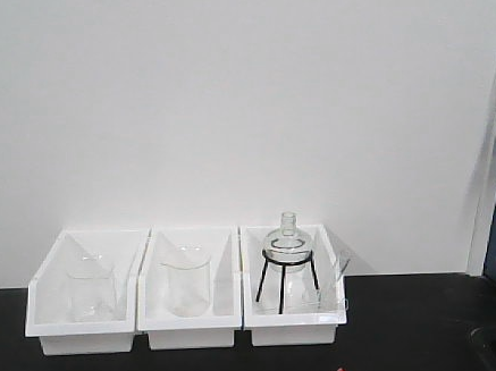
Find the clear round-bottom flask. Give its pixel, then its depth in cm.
(288, 250), 89.5 cm
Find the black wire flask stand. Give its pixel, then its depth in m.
(282, 279), 1.037 m
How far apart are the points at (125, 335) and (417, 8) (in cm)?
68.5
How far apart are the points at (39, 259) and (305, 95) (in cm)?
56.3
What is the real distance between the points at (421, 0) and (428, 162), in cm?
26.8
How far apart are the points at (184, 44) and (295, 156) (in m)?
0.259
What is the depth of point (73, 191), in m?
0.971
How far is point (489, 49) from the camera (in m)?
0.928
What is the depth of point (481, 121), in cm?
97.9
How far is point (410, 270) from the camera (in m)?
1.075
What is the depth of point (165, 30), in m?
0.877
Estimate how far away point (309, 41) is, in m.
0.897
